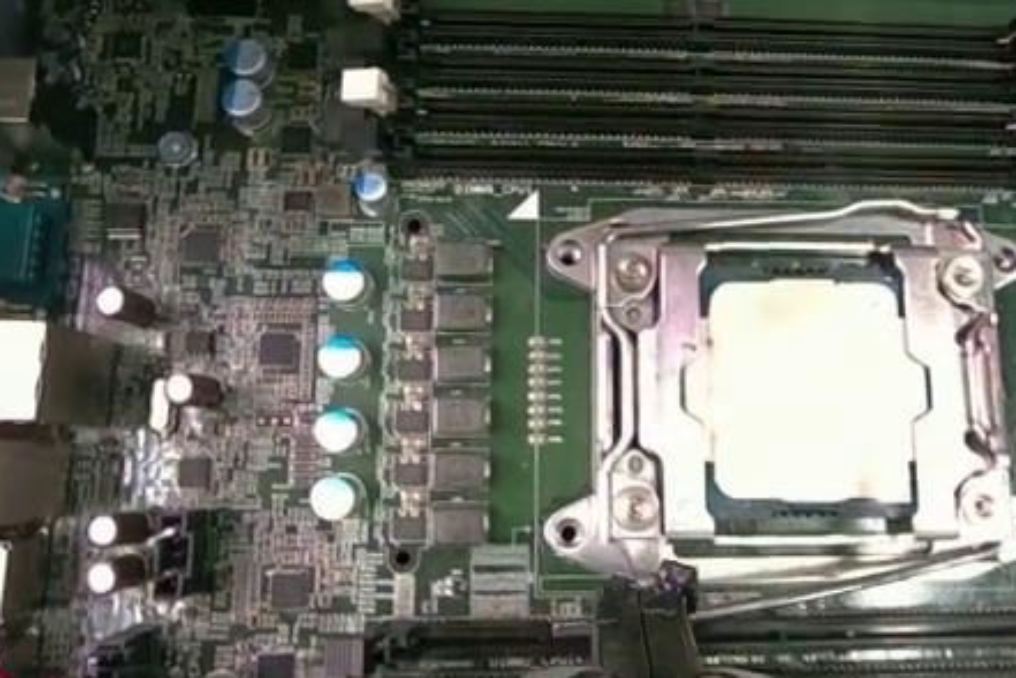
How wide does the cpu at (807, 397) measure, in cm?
4.9 cm

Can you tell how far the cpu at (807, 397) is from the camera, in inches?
7.2 in

